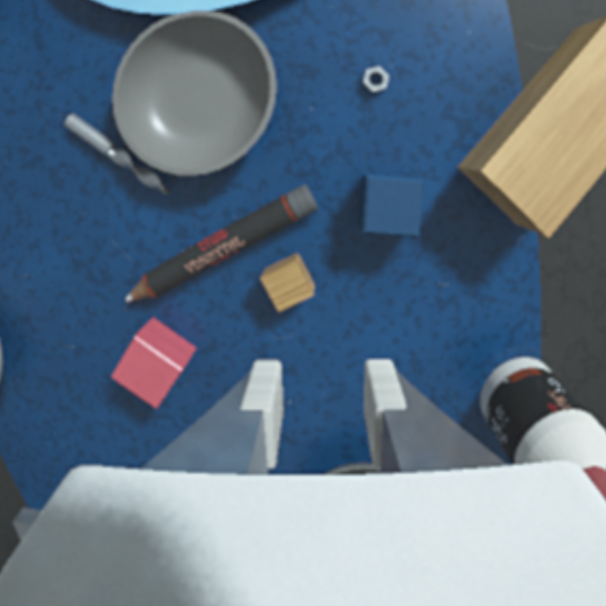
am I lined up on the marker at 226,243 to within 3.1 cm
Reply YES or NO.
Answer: NO
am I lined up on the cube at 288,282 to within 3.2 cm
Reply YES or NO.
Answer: YES
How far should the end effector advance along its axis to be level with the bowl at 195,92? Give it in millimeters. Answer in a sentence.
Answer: The approach-axis offset between the TCP and the bowl at 195,92 is 127 mm.
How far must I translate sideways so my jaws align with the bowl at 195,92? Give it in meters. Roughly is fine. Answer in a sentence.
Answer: Taken left-right from the claw, the bowl at 195,92 is located 0.07 m left.
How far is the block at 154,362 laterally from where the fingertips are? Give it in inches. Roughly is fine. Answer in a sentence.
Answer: The left/right displacement of the block at 154,362 relative to the tool tip is 4 in left.
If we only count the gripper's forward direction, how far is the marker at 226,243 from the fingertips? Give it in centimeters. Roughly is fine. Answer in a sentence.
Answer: Along where the gripper points, the separation between its tips and the marker at 226,243 is 12 cm.
